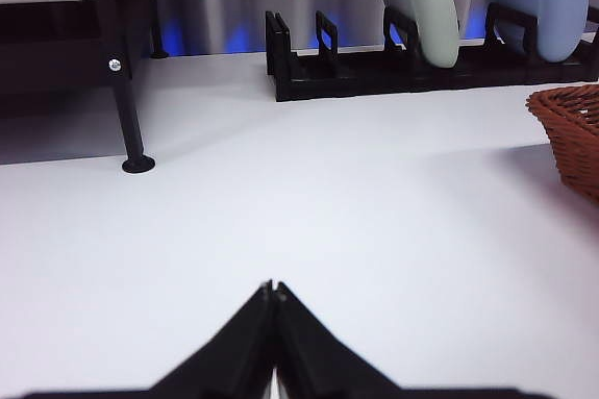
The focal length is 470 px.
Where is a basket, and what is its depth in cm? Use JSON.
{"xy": [570, 128], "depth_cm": 33.0}
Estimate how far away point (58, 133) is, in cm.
48.5
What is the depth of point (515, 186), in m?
0.38
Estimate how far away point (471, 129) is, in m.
0.47
